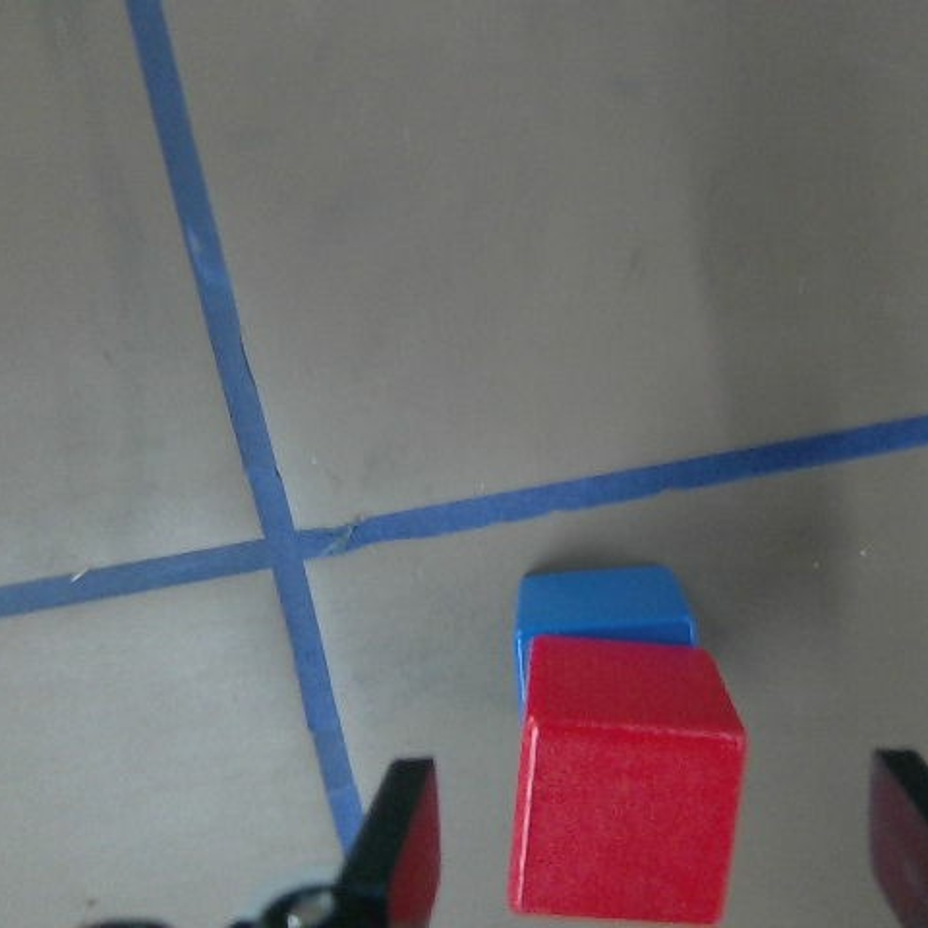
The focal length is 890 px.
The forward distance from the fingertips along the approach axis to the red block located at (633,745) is 35 mm.
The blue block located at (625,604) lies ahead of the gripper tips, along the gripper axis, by 98 mm.
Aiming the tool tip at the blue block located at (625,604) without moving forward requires 1 mm to the left and 10 mm up.
